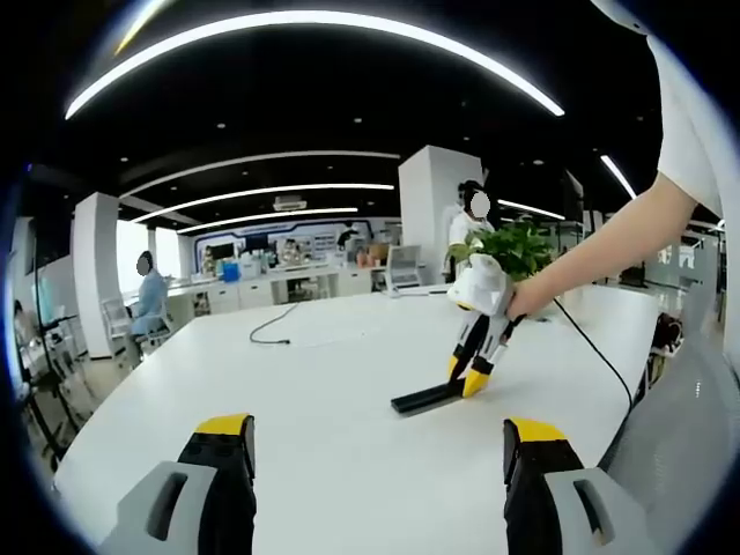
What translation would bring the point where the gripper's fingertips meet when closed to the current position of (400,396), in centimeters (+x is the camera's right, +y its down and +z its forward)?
(3.0, 10.4, 24.5)

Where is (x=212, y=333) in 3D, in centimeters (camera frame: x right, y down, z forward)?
(-60.7, 12.0, 70.7)

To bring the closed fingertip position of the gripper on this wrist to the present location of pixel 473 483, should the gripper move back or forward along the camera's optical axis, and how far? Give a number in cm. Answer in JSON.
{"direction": "forward", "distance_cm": 6.2}

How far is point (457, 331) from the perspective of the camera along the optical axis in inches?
25.21

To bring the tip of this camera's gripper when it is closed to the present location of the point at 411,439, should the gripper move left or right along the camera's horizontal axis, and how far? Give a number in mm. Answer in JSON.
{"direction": "right", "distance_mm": 37}

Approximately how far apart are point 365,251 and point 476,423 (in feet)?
9.872

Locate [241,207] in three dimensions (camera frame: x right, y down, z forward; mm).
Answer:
(-3075, -1990, 4363)

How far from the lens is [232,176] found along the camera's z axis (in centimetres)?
317.1

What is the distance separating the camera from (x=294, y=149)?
2700 millimetres

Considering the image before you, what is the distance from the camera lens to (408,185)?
3.469 meters

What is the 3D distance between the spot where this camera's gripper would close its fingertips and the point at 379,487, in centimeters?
16.2

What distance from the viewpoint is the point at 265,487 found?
0.184 meters

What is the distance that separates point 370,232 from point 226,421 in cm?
494.3

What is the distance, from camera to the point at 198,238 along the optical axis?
4.213 meters

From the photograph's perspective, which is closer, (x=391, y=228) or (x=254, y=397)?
(x=254, y=397)

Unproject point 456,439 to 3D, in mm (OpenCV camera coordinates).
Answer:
(91, 175, 259)

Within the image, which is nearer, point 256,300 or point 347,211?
point 256,300

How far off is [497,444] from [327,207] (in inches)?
198.81

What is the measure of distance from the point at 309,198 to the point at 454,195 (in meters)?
3.004

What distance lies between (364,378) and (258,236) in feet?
16.785

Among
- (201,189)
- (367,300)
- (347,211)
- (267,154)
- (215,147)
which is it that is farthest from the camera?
(347,211)

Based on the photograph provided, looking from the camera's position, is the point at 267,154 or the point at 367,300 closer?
the point at 367,300

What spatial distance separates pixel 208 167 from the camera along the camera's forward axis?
2412 mm

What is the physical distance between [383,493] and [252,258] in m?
3.344

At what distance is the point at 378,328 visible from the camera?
0.704 m

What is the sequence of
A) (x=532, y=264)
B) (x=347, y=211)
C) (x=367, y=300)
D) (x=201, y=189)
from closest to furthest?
(x=532, y=264)
(x=367, y=300)
(x=201, y=189)
(x=347, y=211)

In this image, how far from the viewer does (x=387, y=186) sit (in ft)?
15.300
